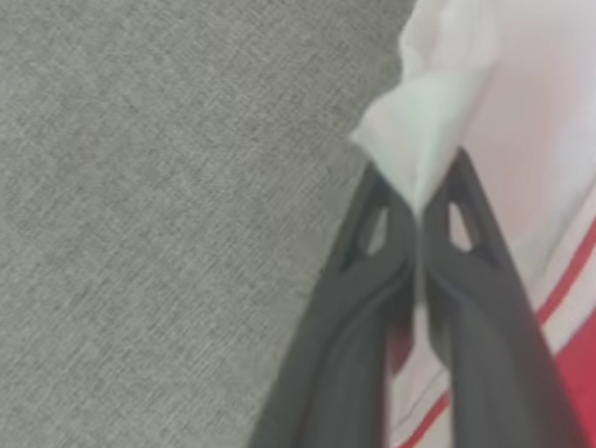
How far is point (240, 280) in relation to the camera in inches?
7.93

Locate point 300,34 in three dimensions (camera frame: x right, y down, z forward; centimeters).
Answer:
(0.0, -5.1, 18.5)

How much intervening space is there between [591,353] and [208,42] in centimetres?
13.3

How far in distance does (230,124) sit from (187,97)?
0.015m

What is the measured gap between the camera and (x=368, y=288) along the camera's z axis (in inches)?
3.07

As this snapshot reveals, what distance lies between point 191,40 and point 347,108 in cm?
4.8

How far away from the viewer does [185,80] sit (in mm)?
197

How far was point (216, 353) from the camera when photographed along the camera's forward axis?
207 millimetres

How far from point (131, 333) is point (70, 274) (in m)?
0.024

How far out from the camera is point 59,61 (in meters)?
0.209

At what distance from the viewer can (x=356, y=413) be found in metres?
0.069

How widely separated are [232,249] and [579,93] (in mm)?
103

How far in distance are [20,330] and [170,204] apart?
6.0 centimetres

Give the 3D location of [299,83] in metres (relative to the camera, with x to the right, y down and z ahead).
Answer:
(0.000, -0.038, 0.187)

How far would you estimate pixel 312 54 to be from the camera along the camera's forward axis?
18.5 centimetres

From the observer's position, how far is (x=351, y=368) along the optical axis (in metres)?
0.072

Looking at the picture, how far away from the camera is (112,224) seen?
21.1cm

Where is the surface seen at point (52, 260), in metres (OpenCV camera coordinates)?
(-0.068, 0.009, 0.219)
